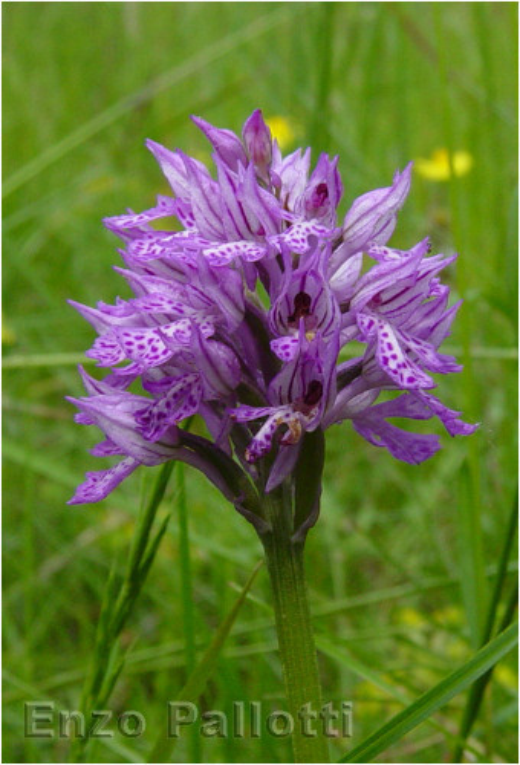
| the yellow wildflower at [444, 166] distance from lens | 37 cm |
